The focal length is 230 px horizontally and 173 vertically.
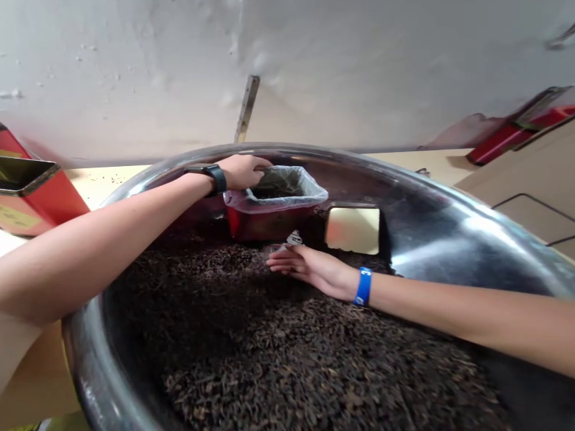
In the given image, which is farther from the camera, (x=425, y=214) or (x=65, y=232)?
(x=425, y=214)

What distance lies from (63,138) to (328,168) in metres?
0.66

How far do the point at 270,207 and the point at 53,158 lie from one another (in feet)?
2.02

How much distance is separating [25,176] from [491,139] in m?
1.45

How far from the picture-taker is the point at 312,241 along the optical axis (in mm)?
527

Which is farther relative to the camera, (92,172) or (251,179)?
(92,172)

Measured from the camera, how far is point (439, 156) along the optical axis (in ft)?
3.61

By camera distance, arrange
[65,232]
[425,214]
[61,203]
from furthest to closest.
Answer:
[425,214], [61,203], [65,232]

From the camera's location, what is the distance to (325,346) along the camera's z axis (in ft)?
0.98

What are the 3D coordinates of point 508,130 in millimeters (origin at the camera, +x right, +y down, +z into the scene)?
(729, -401, 1018)

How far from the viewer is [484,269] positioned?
442 mm

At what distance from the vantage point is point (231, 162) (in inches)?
12.61

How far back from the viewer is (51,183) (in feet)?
0.91

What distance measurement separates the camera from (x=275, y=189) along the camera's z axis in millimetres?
453

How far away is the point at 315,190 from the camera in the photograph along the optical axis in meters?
0.40

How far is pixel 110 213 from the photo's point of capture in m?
0.18

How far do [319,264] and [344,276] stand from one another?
3.7 cm

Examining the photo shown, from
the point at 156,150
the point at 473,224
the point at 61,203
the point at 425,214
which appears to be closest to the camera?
the point at 61,203

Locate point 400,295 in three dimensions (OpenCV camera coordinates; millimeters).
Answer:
(119, 117, 326)

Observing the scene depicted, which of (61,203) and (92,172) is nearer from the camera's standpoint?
(61,203)

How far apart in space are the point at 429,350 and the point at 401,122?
85.8 centimetres

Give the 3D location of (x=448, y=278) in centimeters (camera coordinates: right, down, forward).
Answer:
(24.3, 13.0, 47.9)

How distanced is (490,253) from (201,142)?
650 mm
